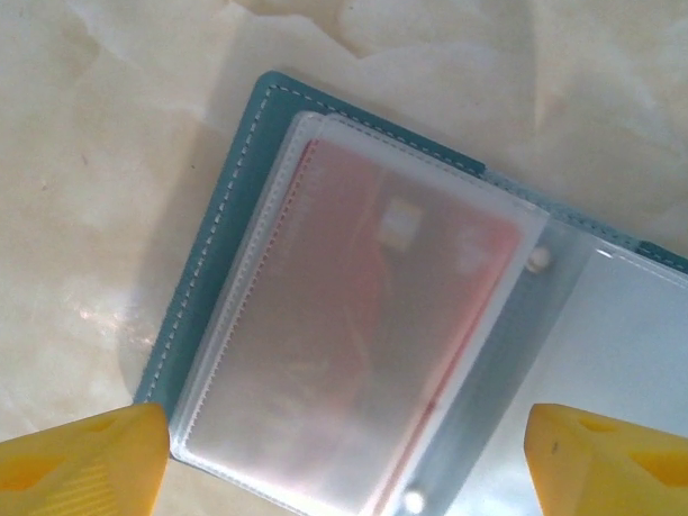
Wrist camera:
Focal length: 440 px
Input: The spot at pixel (436, 237) is how far from the camera?
Output: 102 millimeters
Input: At what distance from the camera does the spot at pixel (305, 166) appear?
Output: 101 millimeters
Input: What's the distance between the spot at pixel (358, 286) and the spot at pixel (436, 237)?
Output: 21 millimeters
Input: Tell me the distance from the viewpoint to the spot at pixel (319, 424).
Output: 110 millimeters
